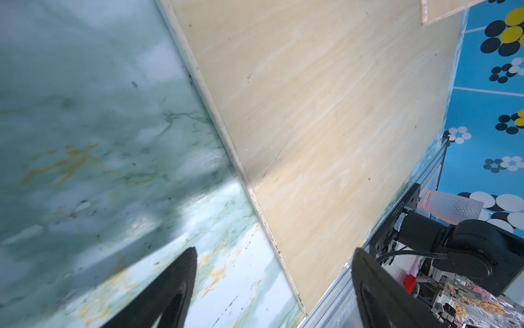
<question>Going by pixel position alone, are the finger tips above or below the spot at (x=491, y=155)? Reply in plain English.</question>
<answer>In the image, the finger tips are below the spot at (x=491, y=155).</answer>
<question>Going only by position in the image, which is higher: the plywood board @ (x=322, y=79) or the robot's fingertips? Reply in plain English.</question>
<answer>The plywood board @ (x=322, y=79) is higher in the image.</answer>
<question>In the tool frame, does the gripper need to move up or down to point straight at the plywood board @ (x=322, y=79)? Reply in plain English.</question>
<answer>You'd move up.</answer>
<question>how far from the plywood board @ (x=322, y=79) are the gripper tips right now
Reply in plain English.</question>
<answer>Around 11.9 cm, I'd say.</answer>
